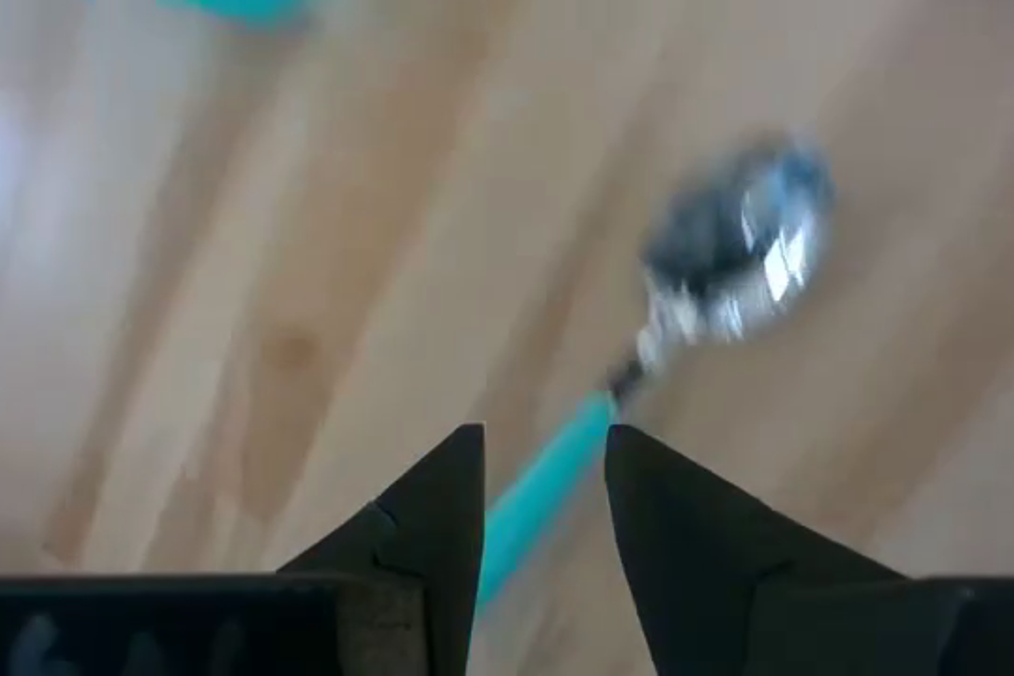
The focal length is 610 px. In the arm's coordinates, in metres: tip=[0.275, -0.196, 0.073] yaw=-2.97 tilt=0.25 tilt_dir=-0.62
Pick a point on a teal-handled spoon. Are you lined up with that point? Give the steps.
Teal-handled spoon: pixel (723, 254)
Spot straight below the gripper: (572, 357)
Gap right in the picture: about 0.044 m
Gap up in the picture: about 0.033 m
Picture right, in the arm's axes = (cos(yaw), sin(yaw)) = (cos(-2.97), sin(-2.97)) = (-0.985, -0.171)
Picture up, in the arm's axes = (-sin(yaw), cos(yaw)) = (0.171, -0.985)
Move = gap right * picture right + gap up * picture up = 0.044 * (-0.985, -0.171) + 0.033 * (0.171, -0.985) = (-0.038, -0.040) m
Target = tip + move = (0.275, -0.196) + (-0.038, -0.040) = (0.237, -0.236) m
Length of the move = sqrt((-0.038)^2 + (-0.040)^2) = 0.055 m
Lined up (within 0.02 m)? 0.055 >= 0.02, so no
